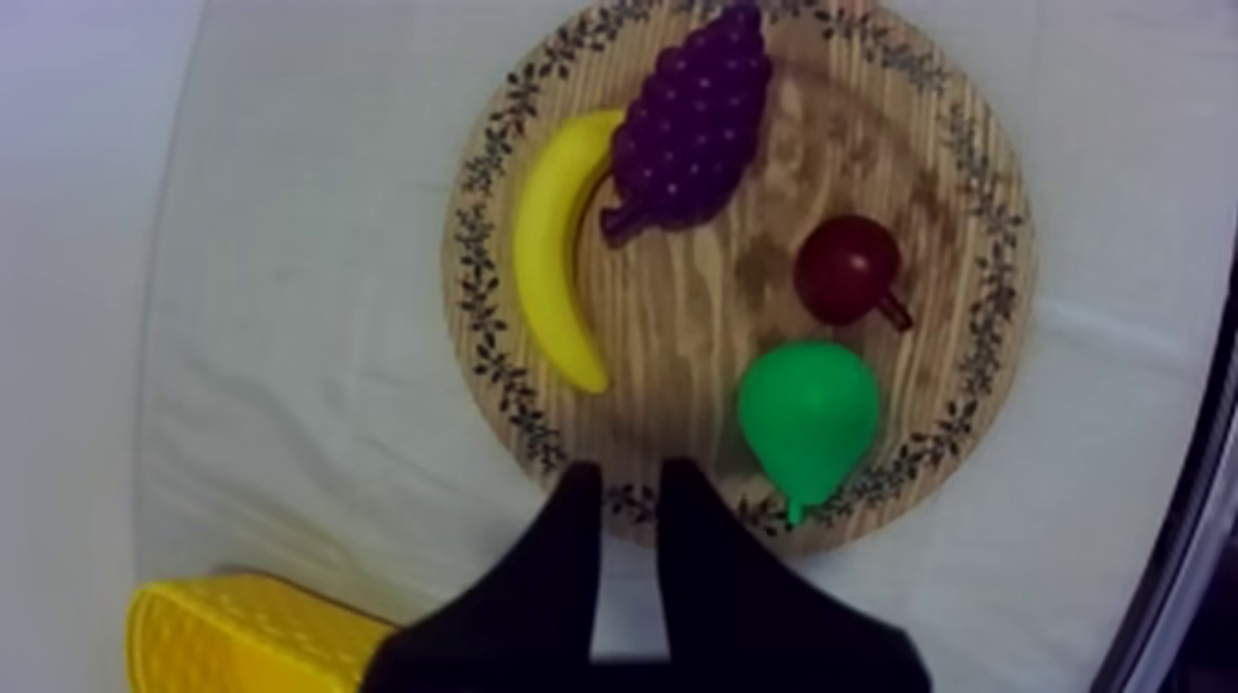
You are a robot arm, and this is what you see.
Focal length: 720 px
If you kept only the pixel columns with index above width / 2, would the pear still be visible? yes
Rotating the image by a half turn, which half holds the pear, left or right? left
